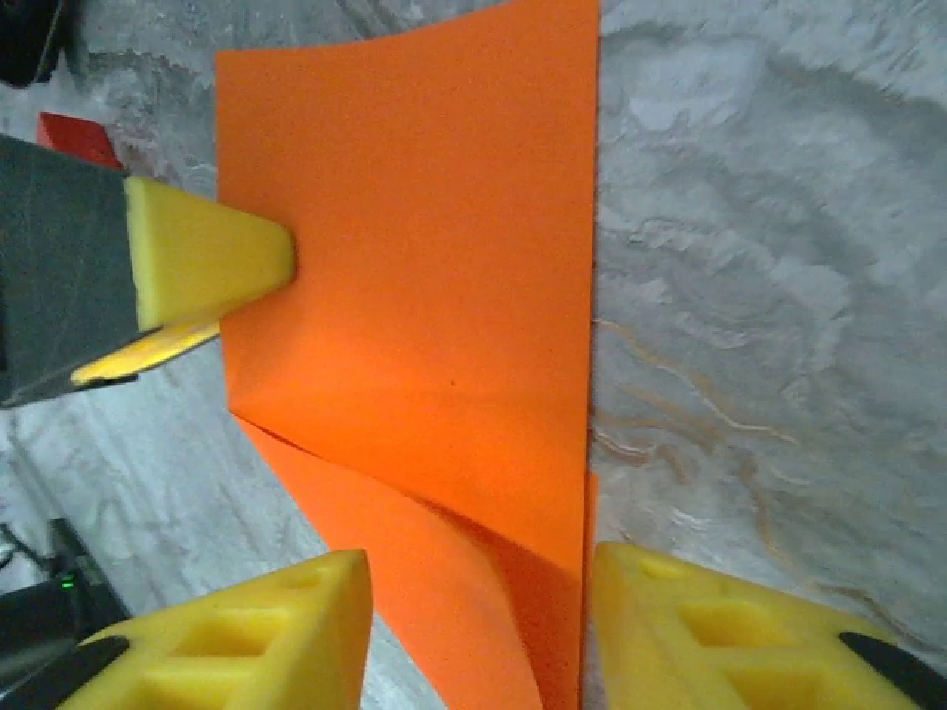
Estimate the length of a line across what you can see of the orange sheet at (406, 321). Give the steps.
Actual span ≈ 16.8 cm
Edge pixels: (406, 34), (406, 647)
Apparent span = 647 - 34 = 613 px
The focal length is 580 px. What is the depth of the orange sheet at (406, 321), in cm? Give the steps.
Distance = focal length · actual span / apparent span = 580 · 16.8 / 613 = 15.9 cm
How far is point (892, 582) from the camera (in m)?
0.09
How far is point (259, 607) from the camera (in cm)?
7.2
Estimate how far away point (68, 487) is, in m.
0.46
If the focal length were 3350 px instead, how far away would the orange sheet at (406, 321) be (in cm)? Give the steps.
Distance = focal length · actual span / apparent span = 3350 · 16.8 / 613 = 91.8 cm
